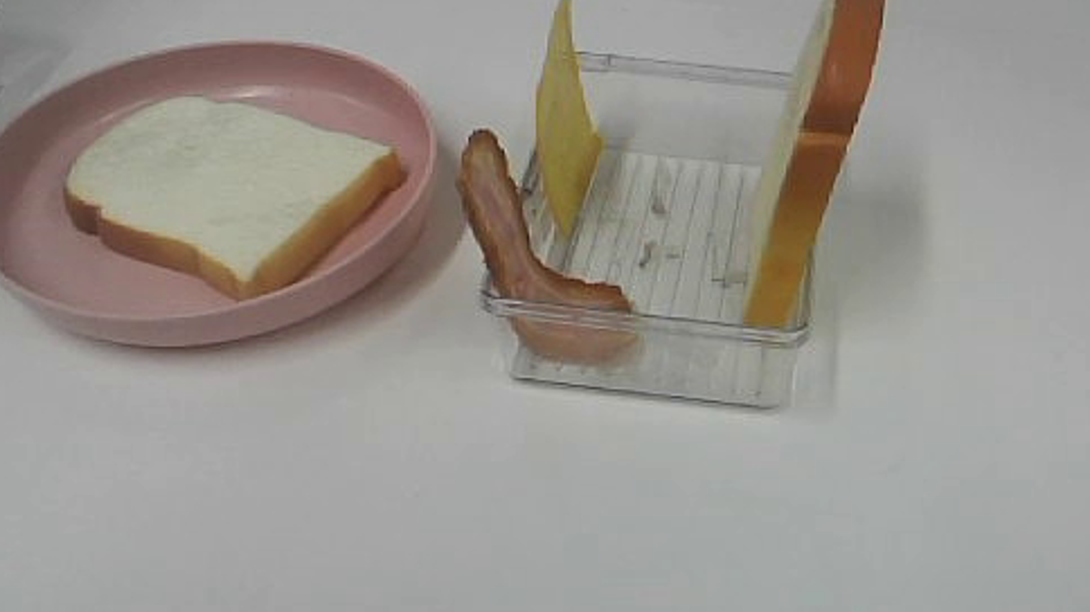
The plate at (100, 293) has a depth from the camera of 0.496 m.
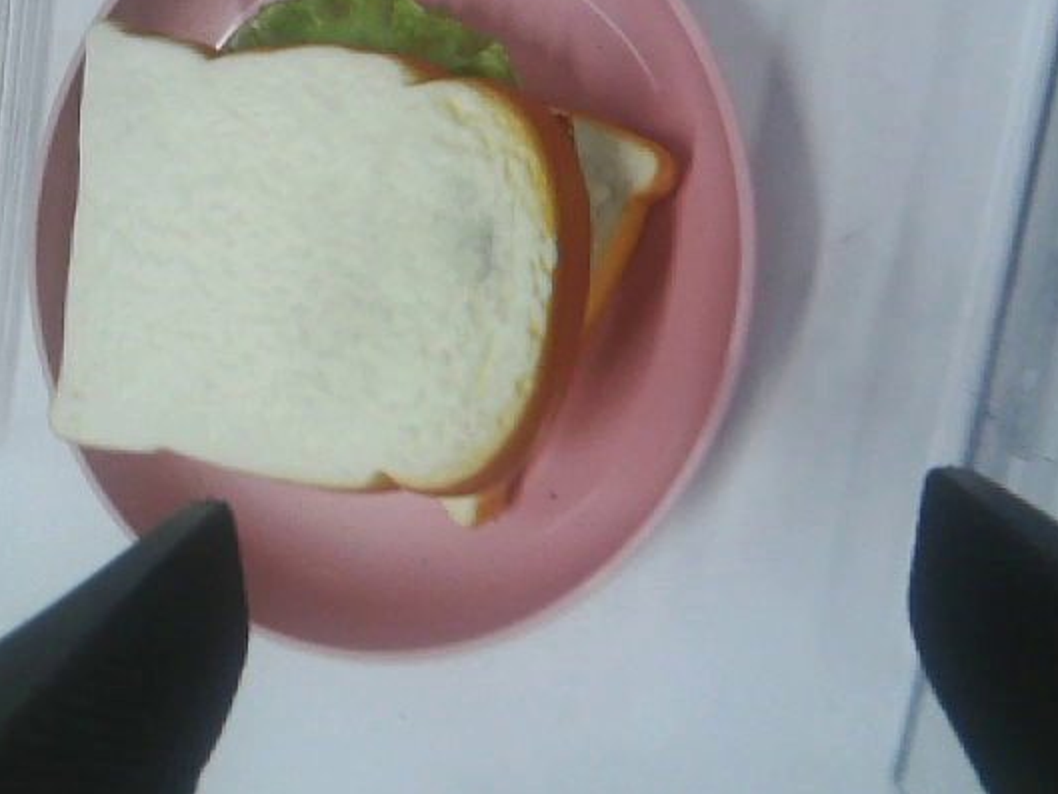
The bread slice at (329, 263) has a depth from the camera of 0.230 m.
